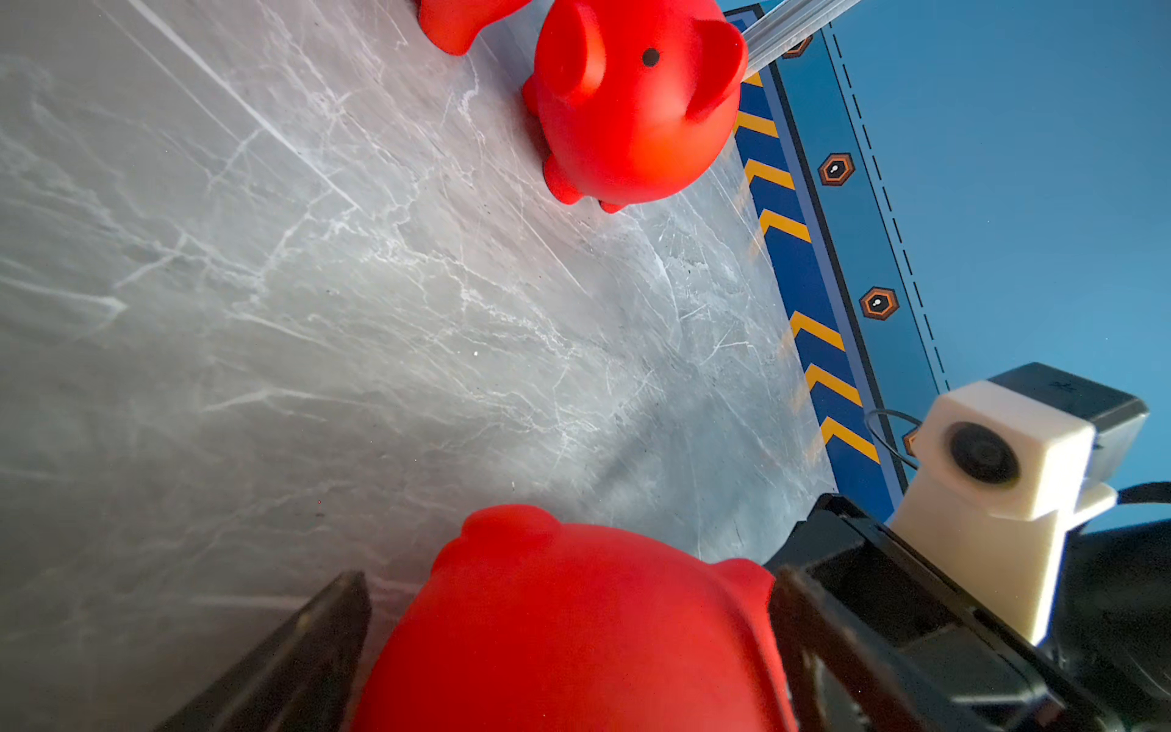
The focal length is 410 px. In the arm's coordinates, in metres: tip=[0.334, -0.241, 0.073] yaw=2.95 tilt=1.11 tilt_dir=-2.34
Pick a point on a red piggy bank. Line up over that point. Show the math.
Red piggy bank: pixel (632, 89)
Where the gripper would land: (430, 576)
Offset right in the image ≈ 0.029 m
Offset up in the image ≈ 0.178 m
Image right, in the arm's axes = (cos(yaw), sin(yaw)) = (cos(2.95), sin(2.95)) = (-0.982, 0.190)
Image up, in the arm's axes = (-sin(yaw), cos(yaw)) = (-0.190, -0.982)
Move = offset right × image right + offset up × image up = 0.029 × (-0.982, 0.190) + 0.178 × (-0.190, -0.982) = (-0.062, -0.169) m
Goal = tip + move = (0.334, -0.241) + (-0.062, -0.169) = (0.272, -0.410) m
Length of the move = √((-0.062)² + (-0.169)²) = 0.180 m
Lined up already (within 0.02 m)? 0.180 ≥ 0.02, so no
